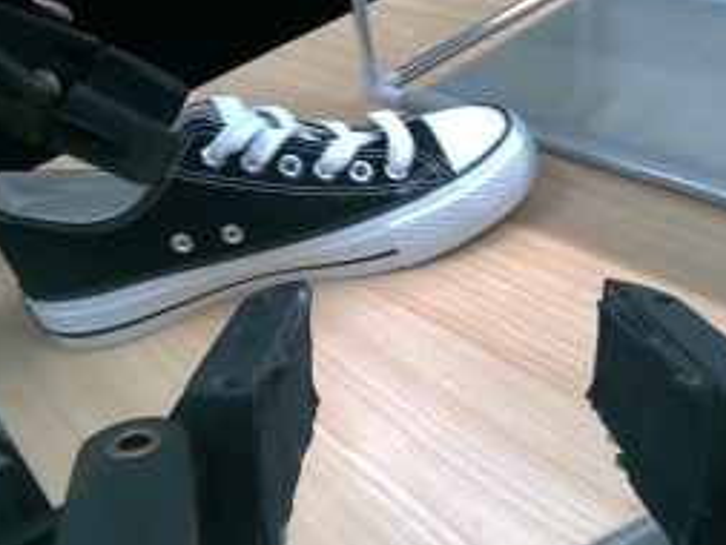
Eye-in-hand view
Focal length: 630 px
The distance between the lens and point (440, 420) is 23.0 centimetres.
The distance between the lens and point (144, 474) is 6.2 centimetres.
The distance between the lens and point (443, 119) is 30.4 centimetres.
The distance between the lens and point (208, 388) is 7.2 centimetres.
The distance between the lens and point (248, 457) is 7.2 centimetres.
The distance between the lens and point (701, 35) is 41.5 centimetres.
The camera sees point (231, 124) at a depth of 26.7 centimetres.
